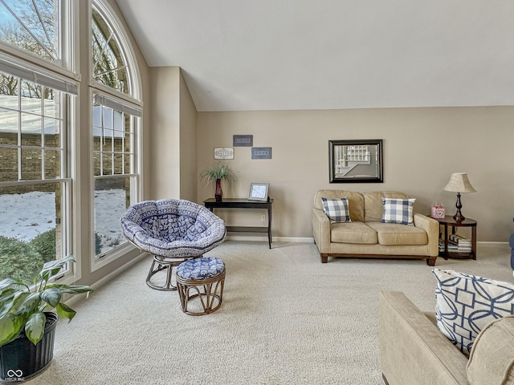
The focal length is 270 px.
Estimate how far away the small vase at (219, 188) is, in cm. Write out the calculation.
Edge pixels: (218, 178), (218, 201)
Actual span ≈ 39.4 cm
Span in pixels = 201 - 178 = 23 px
Distance = focal length × actual span / span in pixels = 270 × 39.4 / 23 = 462.5 cm
